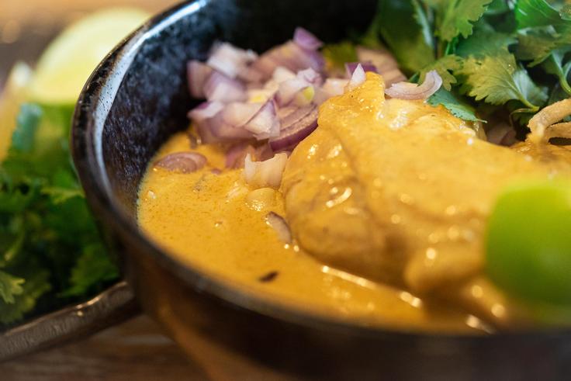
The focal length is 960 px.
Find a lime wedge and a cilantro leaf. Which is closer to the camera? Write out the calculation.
Lime wedge: pixel (80, 53), depth ≈ 36.6 cm
Cilantro leaf: pixel (500, 81), depth ≈ 24.0 cm
Compare the depths: 24.0 < 36.6
Closer: cilantro leaf
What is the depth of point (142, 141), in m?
0.25
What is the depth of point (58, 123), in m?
0.32
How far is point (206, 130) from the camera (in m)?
0.27
